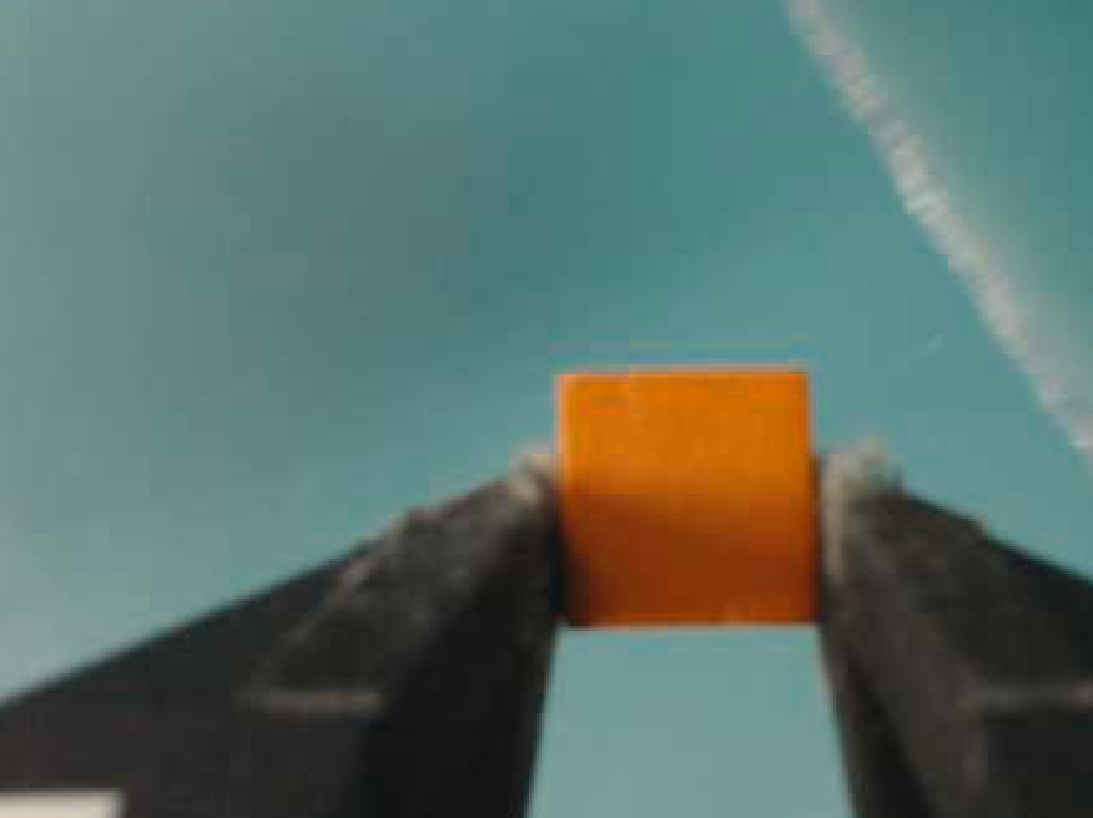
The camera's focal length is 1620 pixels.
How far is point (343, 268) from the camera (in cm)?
32.6
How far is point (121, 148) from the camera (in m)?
0.328
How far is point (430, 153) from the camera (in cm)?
33.1
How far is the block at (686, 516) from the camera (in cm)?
15.1
